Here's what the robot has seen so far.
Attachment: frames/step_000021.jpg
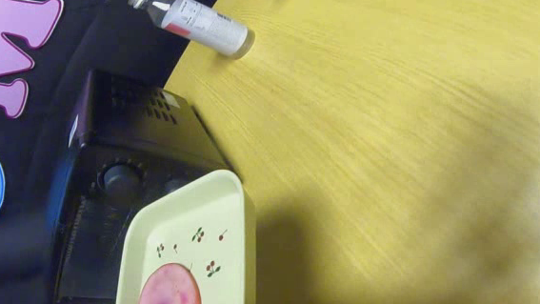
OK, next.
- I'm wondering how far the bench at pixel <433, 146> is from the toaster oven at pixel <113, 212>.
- About 302 mm
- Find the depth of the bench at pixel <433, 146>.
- About 214 mm
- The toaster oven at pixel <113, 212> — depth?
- About 285 mm
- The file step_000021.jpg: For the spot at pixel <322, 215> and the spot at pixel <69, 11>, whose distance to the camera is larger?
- The spot at pixel <69, 11>
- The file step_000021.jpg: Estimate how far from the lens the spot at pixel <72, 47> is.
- About 609 mm
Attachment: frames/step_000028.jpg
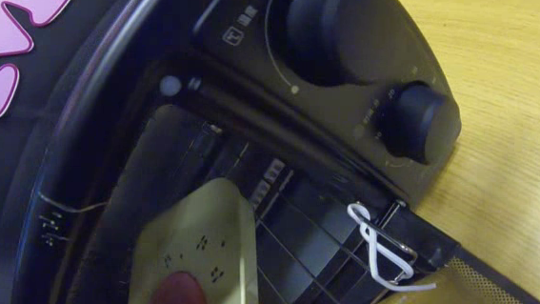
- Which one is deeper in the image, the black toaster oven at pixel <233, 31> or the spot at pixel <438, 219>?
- The spot at pixel <438, 219>
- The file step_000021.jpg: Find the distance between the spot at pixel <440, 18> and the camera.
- About 232 mm
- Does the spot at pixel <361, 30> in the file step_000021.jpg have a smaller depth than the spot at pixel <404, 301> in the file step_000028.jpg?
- Nope
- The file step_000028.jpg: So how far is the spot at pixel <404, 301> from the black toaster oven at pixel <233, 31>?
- About 188 mm
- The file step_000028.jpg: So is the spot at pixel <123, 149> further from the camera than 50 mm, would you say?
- Yep
